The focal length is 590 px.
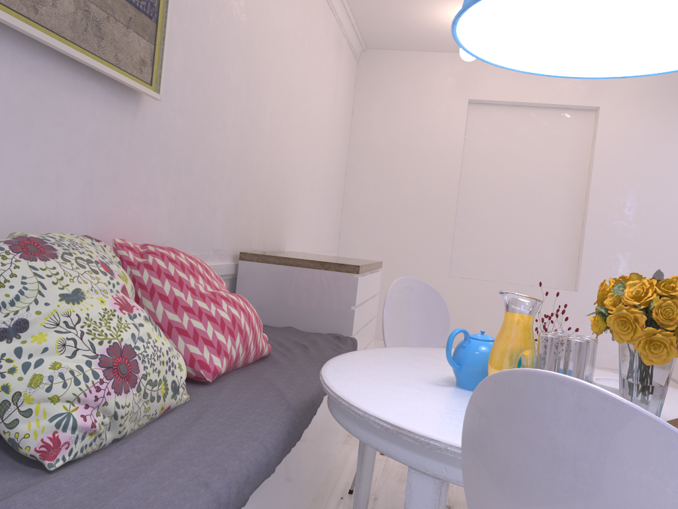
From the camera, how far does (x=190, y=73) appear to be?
2456 mm

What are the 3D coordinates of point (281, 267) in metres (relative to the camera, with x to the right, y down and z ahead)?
(-0.31, 0.07, 3.10)

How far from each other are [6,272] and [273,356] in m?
1.18

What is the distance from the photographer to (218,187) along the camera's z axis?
9.42 feet

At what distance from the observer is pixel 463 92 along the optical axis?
230 inches

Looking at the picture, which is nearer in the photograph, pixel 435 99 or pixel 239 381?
pixel 239 381

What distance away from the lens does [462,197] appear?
5993 millimetres

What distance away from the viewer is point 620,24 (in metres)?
1.33

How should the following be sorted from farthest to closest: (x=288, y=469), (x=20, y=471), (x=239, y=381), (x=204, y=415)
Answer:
(x=239, y=381) > (x=288, y=469) > (x=204, y=415) > (x=20, y=471)

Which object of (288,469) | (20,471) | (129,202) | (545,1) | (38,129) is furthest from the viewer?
(129,202)

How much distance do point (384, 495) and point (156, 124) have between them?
5.48 ft

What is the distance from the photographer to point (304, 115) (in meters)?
4.28

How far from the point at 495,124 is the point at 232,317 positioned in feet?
15.4

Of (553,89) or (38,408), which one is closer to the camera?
(38,408)

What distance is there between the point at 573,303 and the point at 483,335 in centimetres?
459

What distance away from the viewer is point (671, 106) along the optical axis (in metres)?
5.49

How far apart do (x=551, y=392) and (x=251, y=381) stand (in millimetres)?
1345

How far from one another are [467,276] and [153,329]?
488cm

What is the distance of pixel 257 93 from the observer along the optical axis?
3.26 metres

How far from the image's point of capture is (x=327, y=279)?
305cm

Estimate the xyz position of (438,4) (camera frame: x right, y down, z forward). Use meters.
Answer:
(0.81, -2.02, 4.74)

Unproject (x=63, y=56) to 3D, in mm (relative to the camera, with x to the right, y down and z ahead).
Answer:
(-789, -567, 1680)

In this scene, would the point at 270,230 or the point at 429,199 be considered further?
the point at 429,199
